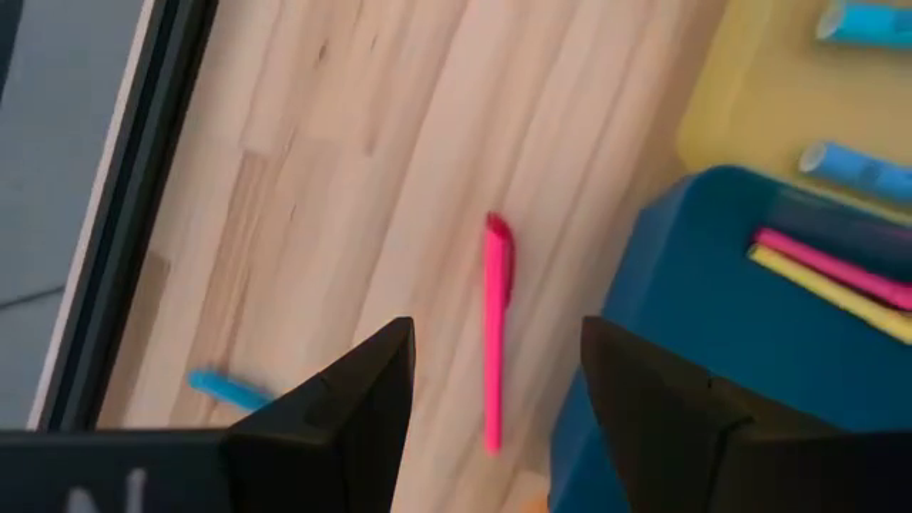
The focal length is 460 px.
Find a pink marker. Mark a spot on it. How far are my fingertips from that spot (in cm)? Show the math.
Where the fingertips would meet: pixel (502, 341), depth ≈ 11.0 cm
Pink marker: pixel (495, 328), depth ≈ 25.8 cm
Ahead = object depth − fingertip depth = 25.8 − 11.0 = 14.8 cm
Right of the fingertips ≈ 1.0 cm
Down from the fingertips ≈ 1.9 cm
Straight-line distance = √(ahead² + right² + down²) = √(14.8² + 1.0² + 1.9²) = 15.0 cm
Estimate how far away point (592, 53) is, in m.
0.247
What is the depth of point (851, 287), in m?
0.249
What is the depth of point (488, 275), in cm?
25.7
